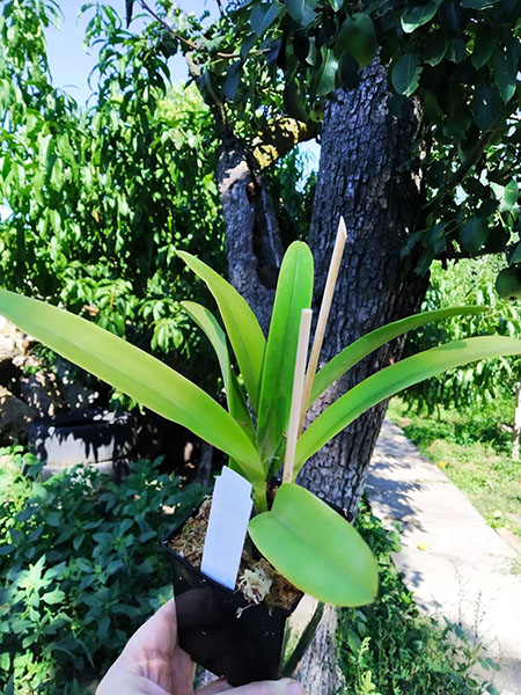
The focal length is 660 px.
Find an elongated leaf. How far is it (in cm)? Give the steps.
Position in the image: (283, 345)
Opposite edges: (264, 459), (299, 241)
Size in the image = √((299 - 264)² + (459 - 241)²) = 221 px
Real size ≈ 12.8 cm
Depth = focal length · real size / size in the image = 660 · 12.8 / 221 = 38.2 cm
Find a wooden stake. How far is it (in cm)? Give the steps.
Position in the image: (324, 315)
Opposite edges: (299, 433), (343, 218)
Size in the image = √((343 - 299)² + (433 - 218)²) = 219 px
Real size ≈ 10.6 cm
Depth = focal length · real size / size in the image = 660 · 10.6 / 219 = 31.9 cm
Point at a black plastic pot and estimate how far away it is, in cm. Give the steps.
Position in the image: (237, 627)
Opposite edges: (174, 593), (300, 659)
Size in the image = √((300 - 174)² + (659 - 593)²) = 142 px
Real size ≈ 8.0 cm
Depth = focal length · real size / size in the image = 660 · 8.0 / 142 = 37.2 cm
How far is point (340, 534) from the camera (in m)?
0.28
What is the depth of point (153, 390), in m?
0.34
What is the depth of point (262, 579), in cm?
35.1
